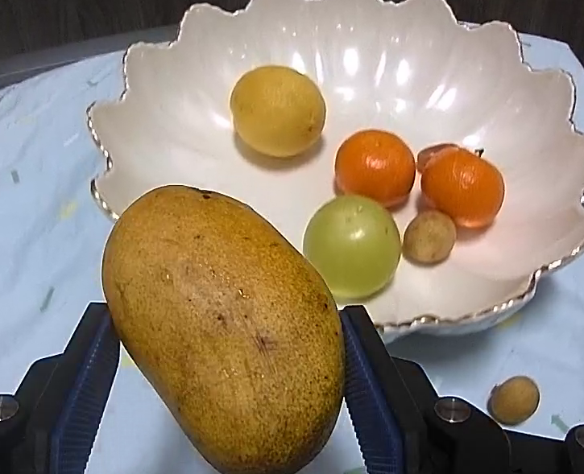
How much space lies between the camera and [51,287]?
245 mm

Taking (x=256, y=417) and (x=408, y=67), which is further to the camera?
(x=408, y=67)

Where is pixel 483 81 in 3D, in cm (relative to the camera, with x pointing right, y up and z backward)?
(13.4, 10.2, -31.0)

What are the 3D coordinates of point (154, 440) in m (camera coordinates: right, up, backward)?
(-0.058, -0.091, -0.200)

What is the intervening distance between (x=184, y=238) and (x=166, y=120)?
0.20 meters

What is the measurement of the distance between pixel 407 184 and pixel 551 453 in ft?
0.67

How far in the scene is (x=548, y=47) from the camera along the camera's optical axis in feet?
1.26

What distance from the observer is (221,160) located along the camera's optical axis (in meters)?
0.30

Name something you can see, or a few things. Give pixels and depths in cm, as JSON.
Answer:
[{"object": "small brown fruit", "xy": [429, 236], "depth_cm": 24.3}, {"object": "green round fruit", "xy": [350, 246], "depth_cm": 22.0}, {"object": "white scalloped bowl", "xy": [538, 125], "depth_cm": 27.5}, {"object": "yellow-orange mango", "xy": [228, 335], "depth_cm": 10.0}, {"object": "lemon", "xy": [278, 111], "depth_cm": 26.8}]

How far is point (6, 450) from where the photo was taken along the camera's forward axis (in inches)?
2.45

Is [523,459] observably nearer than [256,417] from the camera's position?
Yes

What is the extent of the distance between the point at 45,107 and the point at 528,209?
0.35m

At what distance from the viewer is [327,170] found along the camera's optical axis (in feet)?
0.98

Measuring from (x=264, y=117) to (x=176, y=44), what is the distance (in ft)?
0.29

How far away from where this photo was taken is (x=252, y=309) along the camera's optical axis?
0.336 feet

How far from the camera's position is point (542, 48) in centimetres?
38.3

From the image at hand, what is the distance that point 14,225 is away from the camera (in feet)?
0.89
